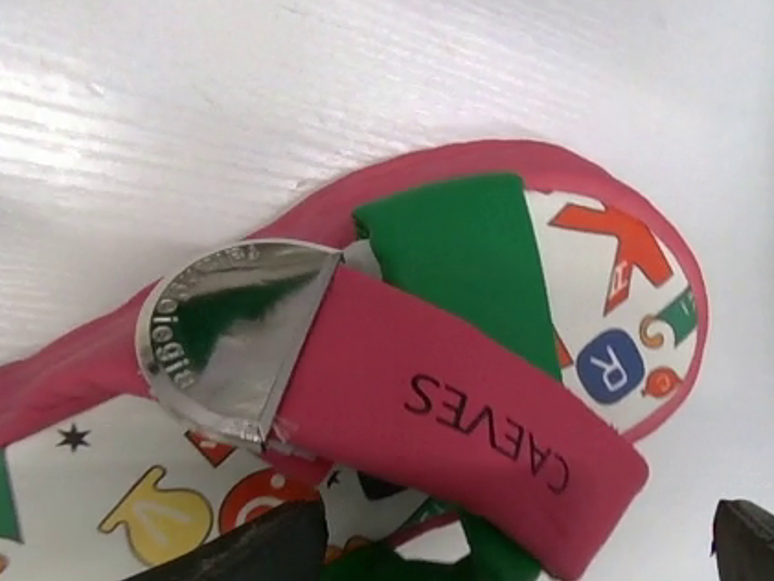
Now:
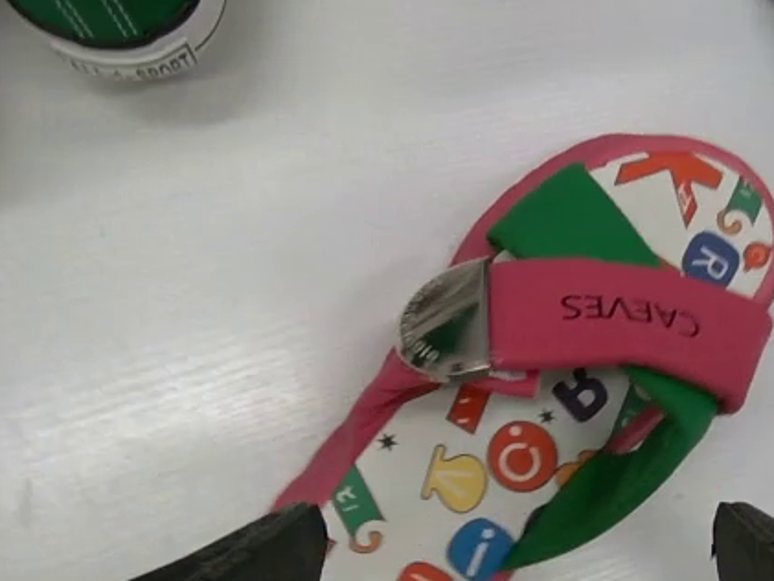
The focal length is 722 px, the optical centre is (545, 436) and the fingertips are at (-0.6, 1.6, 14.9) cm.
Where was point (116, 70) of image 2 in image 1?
out of view
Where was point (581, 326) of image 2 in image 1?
[424, 428]
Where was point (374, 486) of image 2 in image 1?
[23, 492]
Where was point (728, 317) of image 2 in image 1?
[606, 473]
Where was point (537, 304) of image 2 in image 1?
[378, 366]
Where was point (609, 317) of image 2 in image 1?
[466, 432]
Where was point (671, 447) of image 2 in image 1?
out of view
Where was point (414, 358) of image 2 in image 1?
[155, 364]
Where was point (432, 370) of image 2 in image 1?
[176, 403]
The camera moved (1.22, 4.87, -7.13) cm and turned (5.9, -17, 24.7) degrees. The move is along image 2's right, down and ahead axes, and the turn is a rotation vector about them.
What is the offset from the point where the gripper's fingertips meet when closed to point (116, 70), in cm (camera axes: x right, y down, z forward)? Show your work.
Same point in image 1: out of view, so can't triangulate
Depth ≈ 22.9 cm
Right of the camera ≈ -13.8 cm
Down from the camera ≈ -11.8 cm
From the fingertips = (right, down, depth) - fingertips = (-13.8, -11.8, 22.9) - (-0.6, 1.6, 14.9) = (-13.2, -13.4, 8.0) cm
If I closed now, would that point be between the fingertips? no
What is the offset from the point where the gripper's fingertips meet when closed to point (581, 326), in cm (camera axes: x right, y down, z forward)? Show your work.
Same point in image 1: (424, 428)
Lens distortion: small
Corrected for the turn = (424, 428) rotated by (-5.9, 17, -24.7) degrees = (657, 506)
Parallax in y = 506 - 326 = 180 px
Pixels from centre = 506 - 436 = 70 px
Depth = (focal length · move down - pixels from centre · move ahead) / parallax = (722 · 4.87 - 70 · (-7.13)) / 180 = (3516.14 - (-499.1)) / 180 = 4015.24 / 180 = 22.3 cm
Right of the camera = (x - centre x) · depth / focal length = (581 - 545) · 22.3 / 722 = 1.1 cm
Down from the camera = (y - centre y) · depth / focal length = (326 - 436) · 22.3 / 722 = -3.4 cm
From the fingertips = (right, down, depth) - fingertips = (1.1, -3.4, 22.3) - (-0.6, 1.6, 14.9) = (1.7, -5.0, 7.4) cm
If I closed now, would that point be between the fingertips? no
